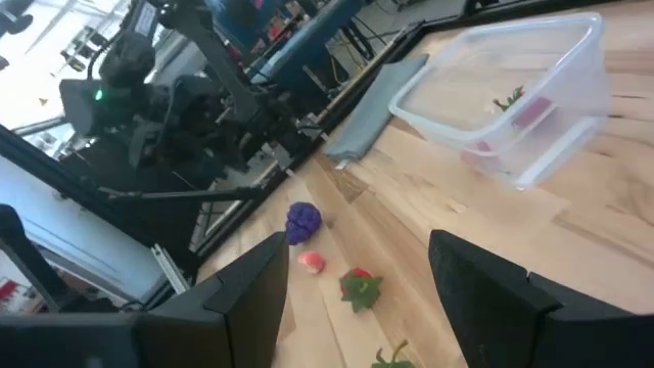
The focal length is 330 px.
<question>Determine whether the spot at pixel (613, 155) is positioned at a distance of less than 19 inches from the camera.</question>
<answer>Yes</answer>
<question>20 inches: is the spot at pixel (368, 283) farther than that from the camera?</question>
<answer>No</answer>
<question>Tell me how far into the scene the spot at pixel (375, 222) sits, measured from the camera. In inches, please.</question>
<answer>15.8 inches</answer>
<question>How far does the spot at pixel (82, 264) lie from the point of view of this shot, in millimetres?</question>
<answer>3385 millimetres</answer>
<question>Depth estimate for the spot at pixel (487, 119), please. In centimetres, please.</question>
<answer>37.6 centimetres</answer>
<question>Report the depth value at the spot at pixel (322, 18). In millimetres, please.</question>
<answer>1091 millimetres</answer>
